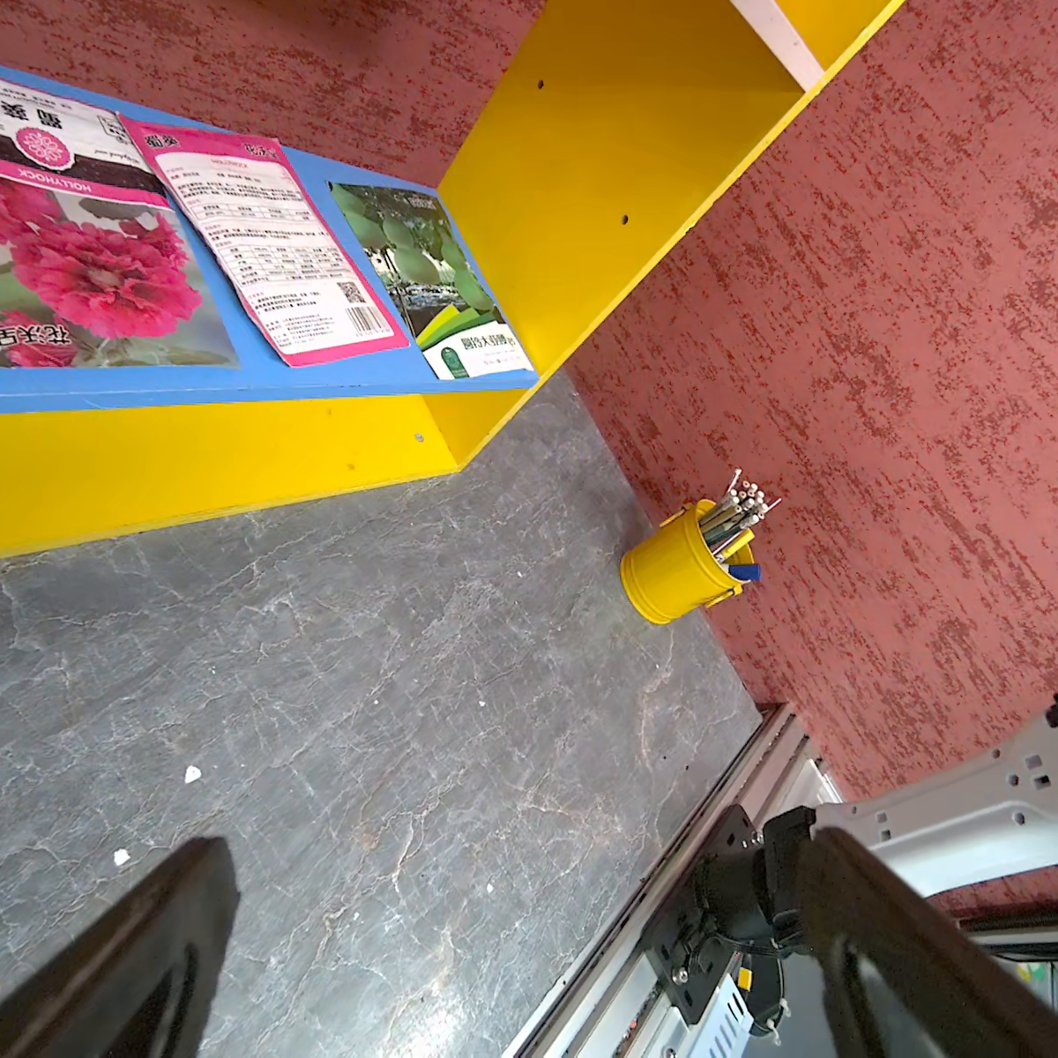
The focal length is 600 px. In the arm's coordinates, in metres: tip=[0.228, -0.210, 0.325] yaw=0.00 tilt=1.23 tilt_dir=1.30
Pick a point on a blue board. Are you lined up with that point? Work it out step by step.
Blue board: at (2, 391)
Going straight down, the gripper lands at: (137, 974)
Error right in the image: about -0.137 m
Error up in the image: about 0.173 m
Image right, in the arm's axes = (cos(yaw), sin(yaw)) = (cos(0.00), sin(0.00)) = (1.000, 0.000)
Image up, in the arm's axes = (-sin(yaw), cos(yaw)) = (0.000, 1.000)
Move = error right * image right + error up * image up = -0.137 * (1.000, 0.000) + 0.173 * (0.000, 1.000) = (-0.137, 0.173) m
Goal = tip + move = (0.228, -0.210) + (-0.137, 0.173) = (0.091, -0.037) m
Length of the move = sqrt((-0.137)^2 + 0.173^2) = 0.221 m
Lined up (within 0.02 m)? 0.221 >= 0.02, so no
